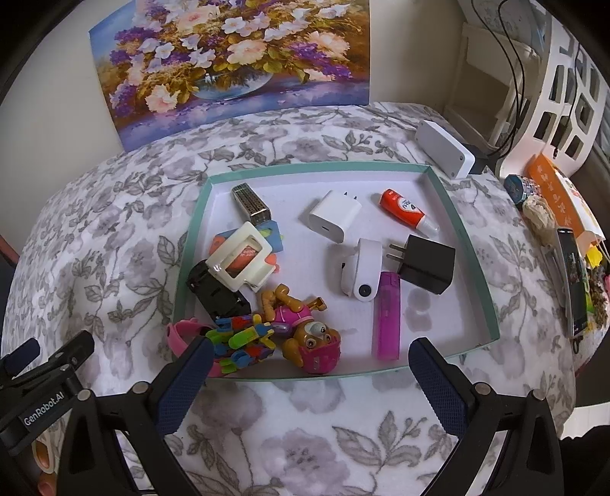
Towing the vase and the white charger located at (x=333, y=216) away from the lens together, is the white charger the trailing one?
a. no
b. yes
b

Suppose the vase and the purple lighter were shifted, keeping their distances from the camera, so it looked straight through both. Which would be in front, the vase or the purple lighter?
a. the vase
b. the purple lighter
b

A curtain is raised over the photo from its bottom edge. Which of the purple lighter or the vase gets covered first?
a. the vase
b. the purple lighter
b

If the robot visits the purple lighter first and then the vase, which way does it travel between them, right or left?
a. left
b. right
a

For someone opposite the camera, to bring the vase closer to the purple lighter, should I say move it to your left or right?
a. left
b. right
a

